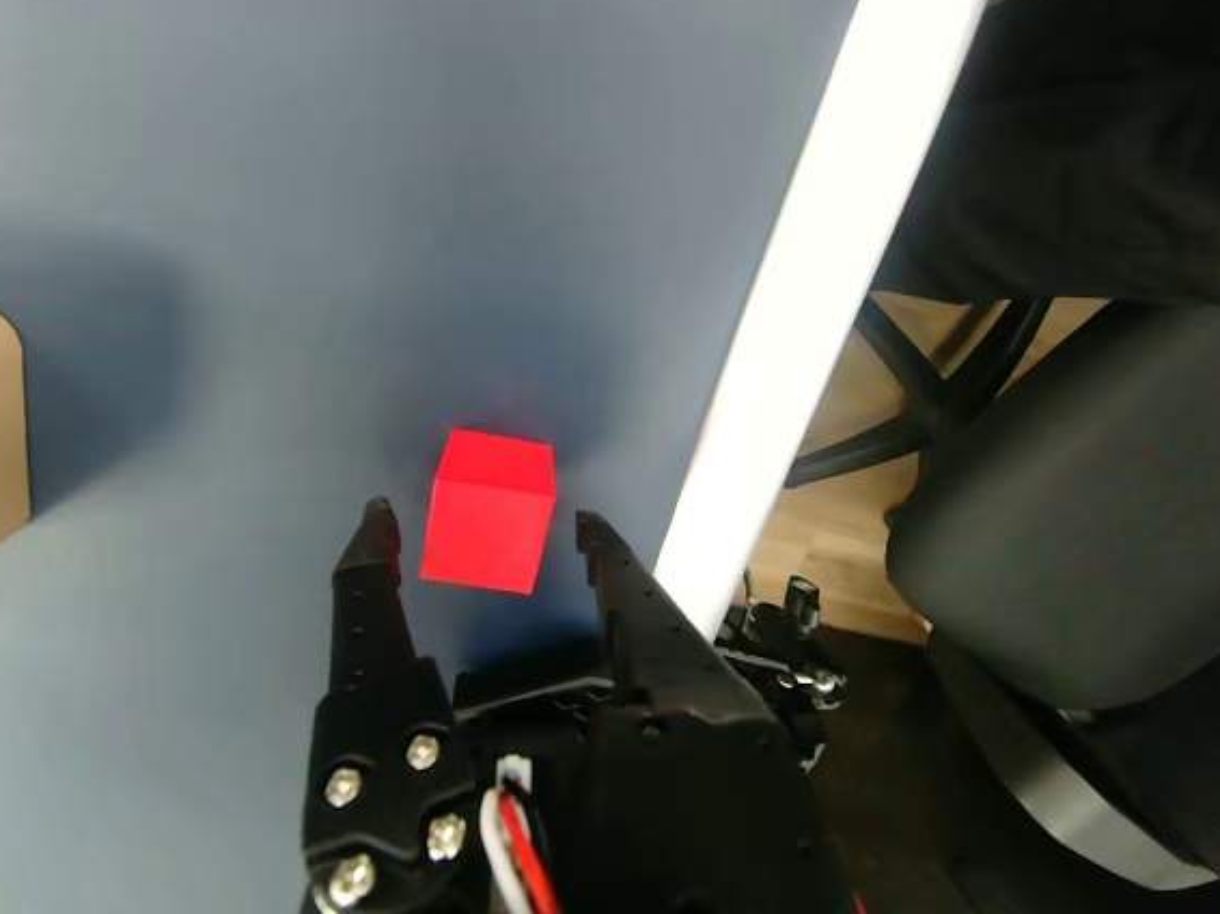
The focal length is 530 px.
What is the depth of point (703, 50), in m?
0.15
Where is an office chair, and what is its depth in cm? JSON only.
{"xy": [1072, 593], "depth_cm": 38.9}
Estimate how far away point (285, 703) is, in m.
0.19
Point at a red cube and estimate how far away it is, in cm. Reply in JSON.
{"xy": [488, 509], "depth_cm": 14.0}
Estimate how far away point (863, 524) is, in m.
0.81
